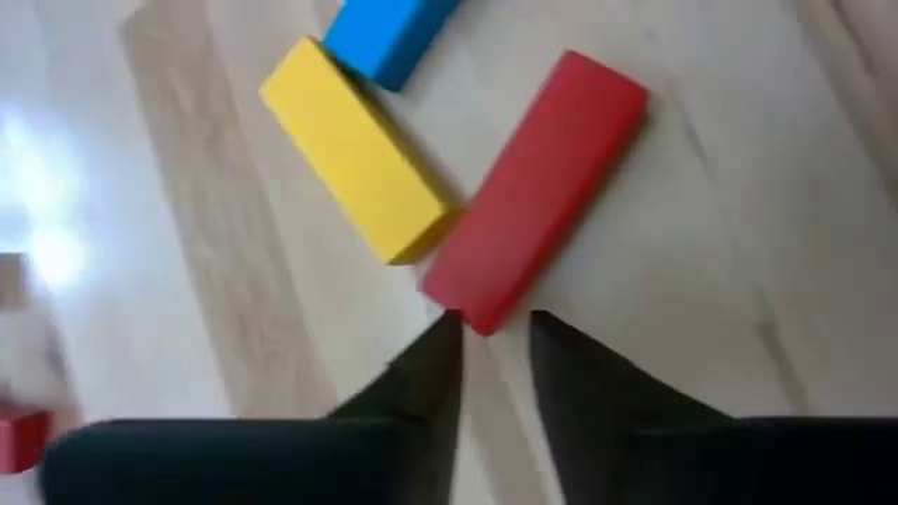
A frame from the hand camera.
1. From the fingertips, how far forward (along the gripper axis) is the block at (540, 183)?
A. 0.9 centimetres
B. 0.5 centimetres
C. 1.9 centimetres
C.
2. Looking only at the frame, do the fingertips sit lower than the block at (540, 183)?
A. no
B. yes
B.
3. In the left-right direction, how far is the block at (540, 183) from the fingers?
Right: 1.2 centimetres
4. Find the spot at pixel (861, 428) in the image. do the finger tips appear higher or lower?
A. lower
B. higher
B.
